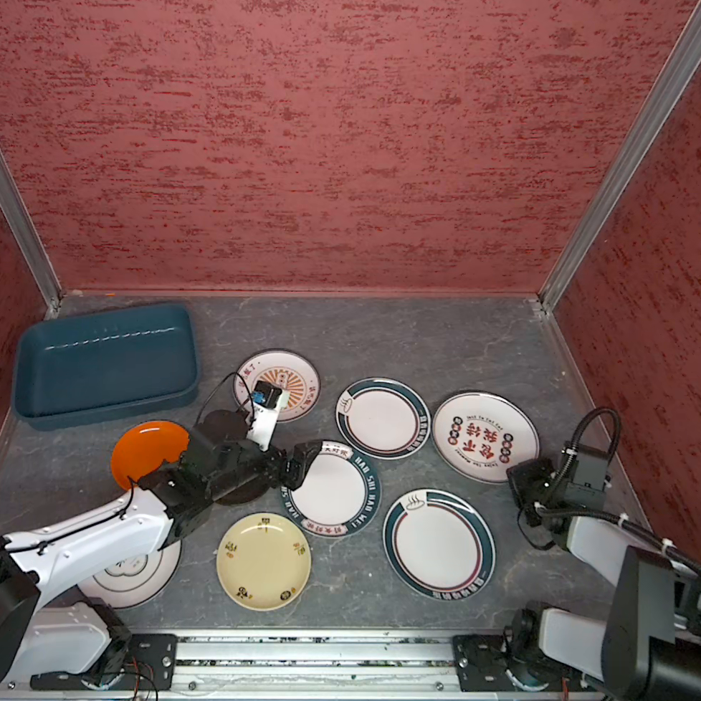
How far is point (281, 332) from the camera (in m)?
1.180
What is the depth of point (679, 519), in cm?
87.6
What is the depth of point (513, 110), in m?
0.935
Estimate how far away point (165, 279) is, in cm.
124.7
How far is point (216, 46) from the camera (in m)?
0.844
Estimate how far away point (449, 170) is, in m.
1.027
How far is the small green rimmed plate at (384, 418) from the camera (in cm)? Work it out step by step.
Real span ≈ 18.7 cm
Endpoints: (336, 418), (431, 418)
Span in pixels = 431 − 336 = 95 px
Focal length ≈ 520 px
Depth = focal length × real span / span in pixels = 520 × 18.7 / 95 = 102.4 cm
